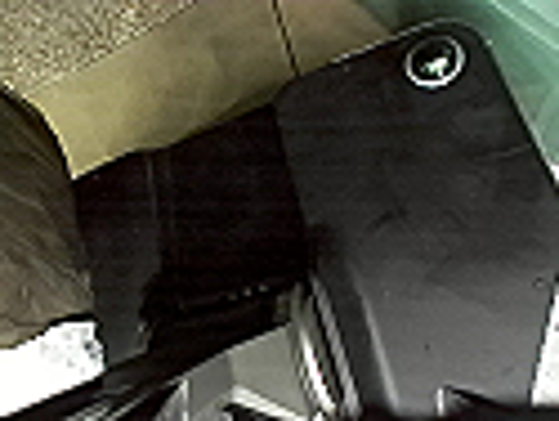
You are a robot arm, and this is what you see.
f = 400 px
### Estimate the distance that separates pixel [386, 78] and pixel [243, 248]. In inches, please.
I'd say 10.0 inches.

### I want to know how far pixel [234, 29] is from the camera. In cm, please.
The camera is 78.3 centimetres from pixel [234, 29].

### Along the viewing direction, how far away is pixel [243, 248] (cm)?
It's about 49.1 centimetres away.

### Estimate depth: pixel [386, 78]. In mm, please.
Looks like 451 millimetres.

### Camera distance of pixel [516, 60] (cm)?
Pixel [516, 60] sits about 43.5 centimetres away.

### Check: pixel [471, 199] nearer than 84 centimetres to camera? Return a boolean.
True

